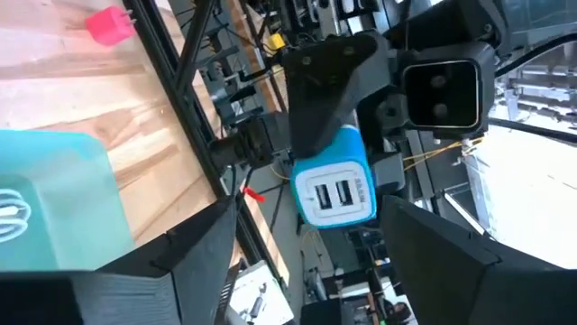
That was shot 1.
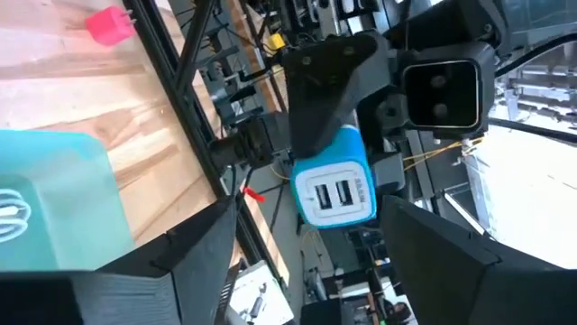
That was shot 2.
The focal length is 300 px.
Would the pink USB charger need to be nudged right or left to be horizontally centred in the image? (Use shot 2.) right
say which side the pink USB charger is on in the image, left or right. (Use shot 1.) left
